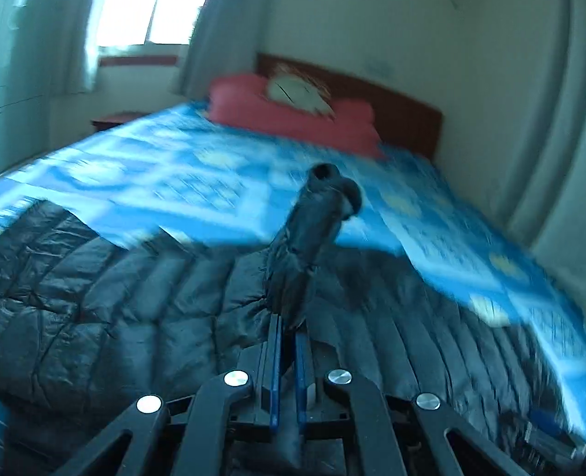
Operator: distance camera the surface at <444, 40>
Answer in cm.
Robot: 126.1cm.
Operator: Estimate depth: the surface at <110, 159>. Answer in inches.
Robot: 20.1in.
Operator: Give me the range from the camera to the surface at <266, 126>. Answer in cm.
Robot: 108.9cm.
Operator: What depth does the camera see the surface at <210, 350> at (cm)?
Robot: 20.0cm.
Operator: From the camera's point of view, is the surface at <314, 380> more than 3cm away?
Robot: Yes.
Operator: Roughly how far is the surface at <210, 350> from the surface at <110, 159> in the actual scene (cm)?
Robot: 52.7cm.
